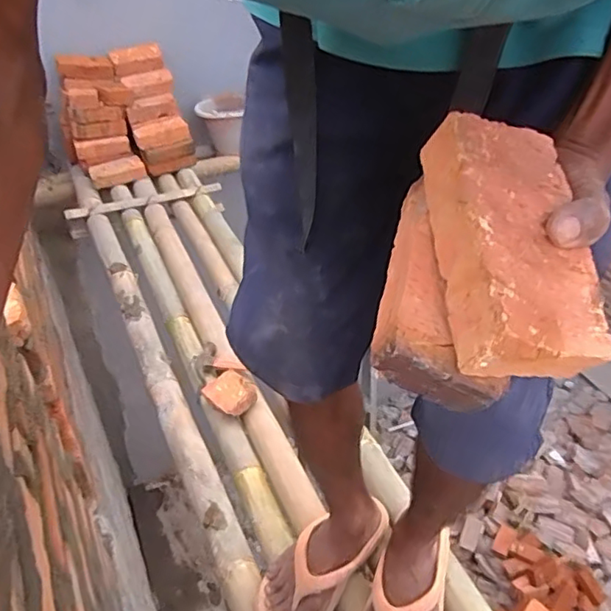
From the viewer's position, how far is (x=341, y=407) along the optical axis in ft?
2.20

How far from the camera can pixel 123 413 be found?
278.4 cm

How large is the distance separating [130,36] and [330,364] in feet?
4.90

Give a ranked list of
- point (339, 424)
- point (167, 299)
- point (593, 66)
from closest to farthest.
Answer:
point (593, 66), point (339, 424), point (167, 299)

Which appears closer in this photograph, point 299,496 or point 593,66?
point 593,66

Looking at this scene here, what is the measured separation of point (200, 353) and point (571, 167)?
3.125ft

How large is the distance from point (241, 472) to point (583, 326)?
0.79m

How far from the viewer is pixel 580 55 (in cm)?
39.1

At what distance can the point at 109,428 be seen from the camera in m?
2.75

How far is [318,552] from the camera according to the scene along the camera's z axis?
838 millimetres

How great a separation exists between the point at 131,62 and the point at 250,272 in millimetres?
1347

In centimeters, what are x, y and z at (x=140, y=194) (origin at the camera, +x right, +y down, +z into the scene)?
(-49.3, -33.2, 167.6)

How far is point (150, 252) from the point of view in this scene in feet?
4.77

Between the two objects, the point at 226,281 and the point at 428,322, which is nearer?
the point at 428,322

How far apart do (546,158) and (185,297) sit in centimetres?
106.6

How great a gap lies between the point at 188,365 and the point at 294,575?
50.4 cm

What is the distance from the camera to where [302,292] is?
1.798ft

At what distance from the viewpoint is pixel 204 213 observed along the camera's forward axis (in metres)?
1.57

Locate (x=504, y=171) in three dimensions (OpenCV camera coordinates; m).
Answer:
(0.123, -0.083, 0.345)

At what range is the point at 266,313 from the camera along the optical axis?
0.57 metres

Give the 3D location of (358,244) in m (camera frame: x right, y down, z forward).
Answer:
(0.051, -0.059, 0.547)

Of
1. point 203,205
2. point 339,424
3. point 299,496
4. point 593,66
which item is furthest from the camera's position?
point 203,205

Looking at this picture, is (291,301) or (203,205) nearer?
(291,301)
